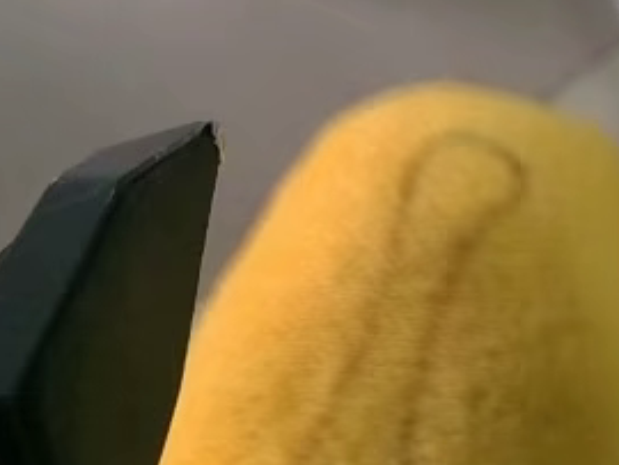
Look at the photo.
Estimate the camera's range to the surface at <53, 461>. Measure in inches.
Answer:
approximately 2.7 in
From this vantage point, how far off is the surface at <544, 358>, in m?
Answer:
approximately 0.106 m
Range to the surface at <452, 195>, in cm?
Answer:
approximately 11.7 cm
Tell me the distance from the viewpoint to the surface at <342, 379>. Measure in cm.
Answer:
approximately 10.7 cm
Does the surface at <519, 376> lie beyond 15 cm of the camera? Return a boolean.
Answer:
false
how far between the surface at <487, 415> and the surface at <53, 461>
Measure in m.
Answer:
approximately 0.051 m
